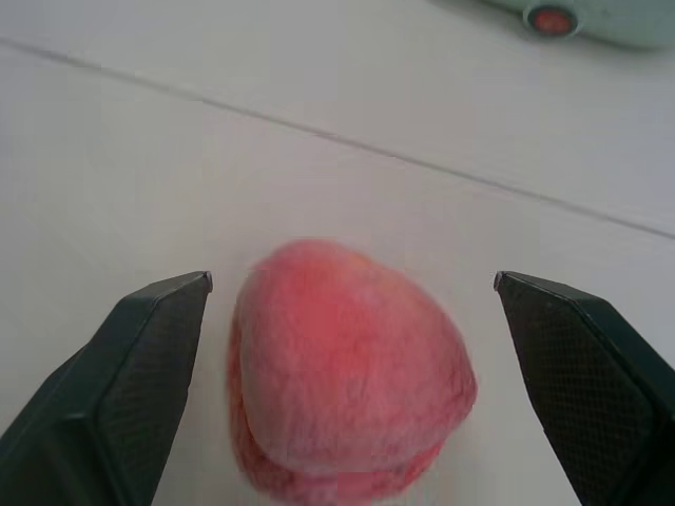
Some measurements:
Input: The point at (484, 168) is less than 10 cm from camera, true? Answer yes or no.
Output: No
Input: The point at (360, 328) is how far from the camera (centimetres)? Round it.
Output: The depth is 9 cm.
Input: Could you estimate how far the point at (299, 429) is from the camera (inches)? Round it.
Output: Approximately 3 in.
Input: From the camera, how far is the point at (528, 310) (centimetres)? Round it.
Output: The point at (528, 310) sits about 9 cm away.
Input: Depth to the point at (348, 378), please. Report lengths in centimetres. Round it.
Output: Depth: 8 cm.
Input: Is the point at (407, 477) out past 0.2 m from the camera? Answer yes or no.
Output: No
